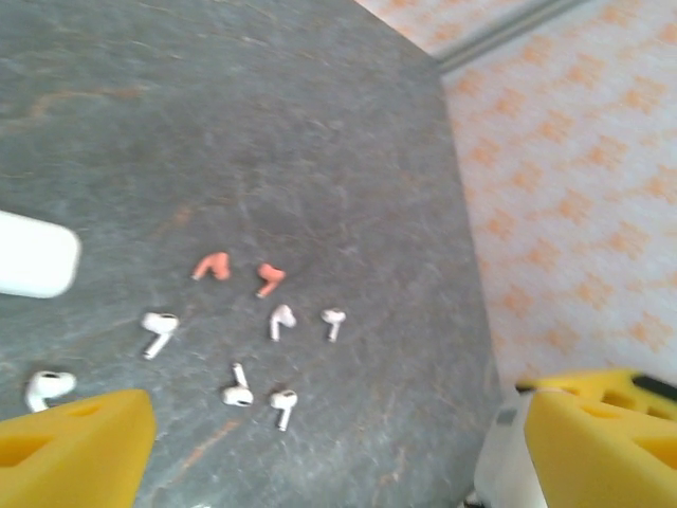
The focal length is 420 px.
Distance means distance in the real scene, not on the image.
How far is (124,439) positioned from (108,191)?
0.825ft

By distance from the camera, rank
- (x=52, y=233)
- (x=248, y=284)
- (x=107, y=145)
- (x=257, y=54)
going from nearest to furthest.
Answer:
(x=52, y=233) → (x=107, y=145) → (x=248, y=284) → (x=257, y=54)

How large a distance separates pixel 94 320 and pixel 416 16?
67.9 centimetres

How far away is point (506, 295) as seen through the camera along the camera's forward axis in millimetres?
758

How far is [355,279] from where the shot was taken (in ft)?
1.55

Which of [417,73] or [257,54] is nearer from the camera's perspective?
[257,54]

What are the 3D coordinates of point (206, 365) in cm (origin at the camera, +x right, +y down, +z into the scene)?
(-9.7, 8.5, 31.8)

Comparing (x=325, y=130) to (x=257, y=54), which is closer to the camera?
(x=257, y=54)

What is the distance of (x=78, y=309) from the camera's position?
261 millimetres

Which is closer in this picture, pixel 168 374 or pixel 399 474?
pixel 168 374

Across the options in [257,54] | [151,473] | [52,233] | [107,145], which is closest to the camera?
[52,233]

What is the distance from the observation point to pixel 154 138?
1.060 ft

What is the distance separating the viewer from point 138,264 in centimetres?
29.4

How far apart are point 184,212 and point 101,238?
0.07 meters

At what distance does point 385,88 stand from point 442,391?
440 mm

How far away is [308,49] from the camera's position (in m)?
0.49

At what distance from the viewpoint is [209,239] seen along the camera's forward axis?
34.2 cm

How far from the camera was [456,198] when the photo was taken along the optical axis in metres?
0.72

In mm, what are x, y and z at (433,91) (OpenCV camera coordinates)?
(178, -291, 739)

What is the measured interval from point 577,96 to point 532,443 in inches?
29.84

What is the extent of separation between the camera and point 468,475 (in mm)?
571

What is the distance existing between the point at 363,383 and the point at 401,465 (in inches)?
4.38

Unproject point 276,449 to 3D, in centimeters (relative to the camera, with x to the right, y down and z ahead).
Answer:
(-4.8, 16.4, 34.9)
